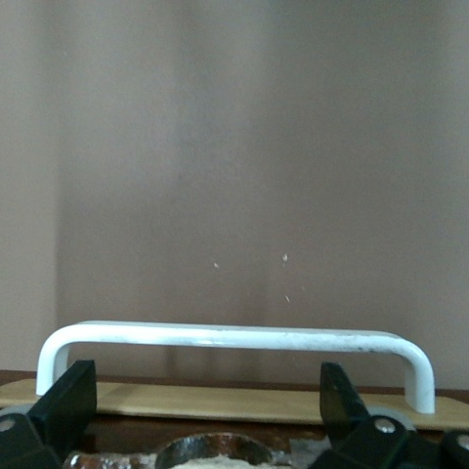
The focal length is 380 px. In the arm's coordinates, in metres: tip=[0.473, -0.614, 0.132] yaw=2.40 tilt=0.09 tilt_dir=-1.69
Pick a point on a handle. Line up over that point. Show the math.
Handle: at (89, 331)
Going straight down, the gripper lands at: (230, 313)
Error right in the image: about -0.054 m
Error up in the image: about 0.022 m, after correcting for the viewing angle (in raw pixels, the point is below the landing spot)
Image right, in the arm's axes = (cos(yaw), sin(yaw)) = (cos(2.40), sin(2.40)) = (-0.737, 0.675)
Image up, in the arm's axes = (-sin(yaw), cos(yaw)) = (-0.675, -0.737)
Move = error right * image right + error up * image up = -0.054 * (-0.737, 0.675) + 0.022 * (-0.675, -0.737) = (0.025, -0.053) m
Target = tip + move = (0.473, -0.614) + (0.025, -0.053) = (0.498, -0.667) m
Length of the move = sqrt(0.025^2 + (-0.053)^2) = 0.059 m
Lined up already (within 0.02 m)? 0.059 >= 0.02, so no
